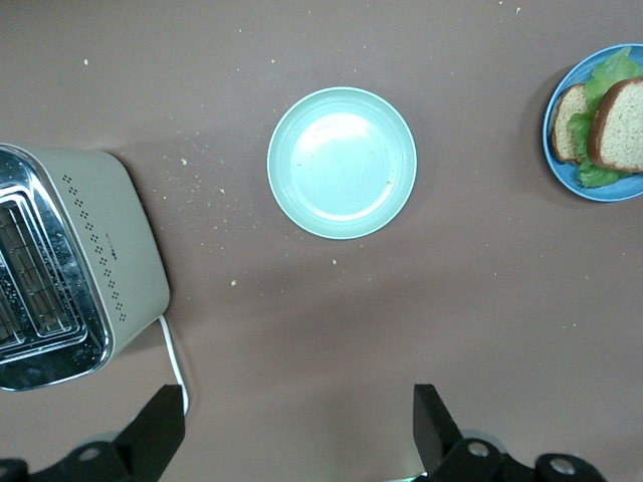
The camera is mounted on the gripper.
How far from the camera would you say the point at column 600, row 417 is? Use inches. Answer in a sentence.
From where the picture was taken, the point at column 600, row 417 is about 24.2 inches away.
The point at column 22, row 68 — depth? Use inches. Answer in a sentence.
Looking through the camera, the point at column 22, row 68 is about 20.2 inches away.
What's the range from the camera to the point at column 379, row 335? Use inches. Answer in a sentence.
The depth of the point at column 379, row 335 is 23.2 inches.
